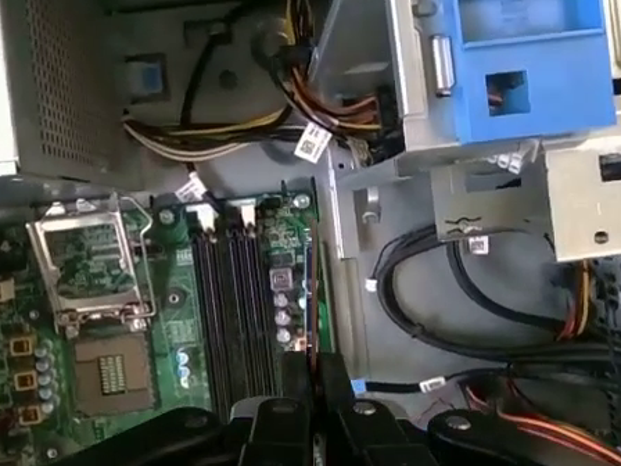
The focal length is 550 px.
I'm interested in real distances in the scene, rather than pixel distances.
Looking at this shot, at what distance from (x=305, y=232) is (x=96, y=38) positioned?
0.14 m

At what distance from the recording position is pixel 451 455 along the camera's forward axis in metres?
0.11

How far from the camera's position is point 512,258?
0.32m

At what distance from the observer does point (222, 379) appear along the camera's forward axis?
286 mm

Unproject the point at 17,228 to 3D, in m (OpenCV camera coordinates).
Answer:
(-0.154, -0.002, 0.278)

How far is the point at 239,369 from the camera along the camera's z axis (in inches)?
11.26

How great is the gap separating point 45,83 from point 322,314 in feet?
0.59

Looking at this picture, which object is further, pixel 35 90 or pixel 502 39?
pixel 35 90

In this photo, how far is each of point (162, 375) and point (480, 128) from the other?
216 millimetres

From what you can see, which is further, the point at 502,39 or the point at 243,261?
the point at 243,261

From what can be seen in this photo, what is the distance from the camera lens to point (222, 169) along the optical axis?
294mm

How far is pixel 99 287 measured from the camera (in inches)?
11.13

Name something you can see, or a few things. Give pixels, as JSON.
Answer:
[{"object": "ram", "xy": [315, 304]}]

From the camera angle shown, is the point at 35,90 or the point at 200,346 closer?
the point at 35,90

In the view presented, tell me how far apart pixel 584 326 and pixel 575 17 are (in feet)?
0.65

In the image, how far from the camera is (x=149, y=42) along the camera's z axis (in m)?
0.29

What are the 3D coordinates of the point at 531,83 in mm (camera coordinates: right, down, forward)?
(56, -38, 141)

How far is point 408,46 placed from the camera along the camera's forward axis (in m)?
0.14
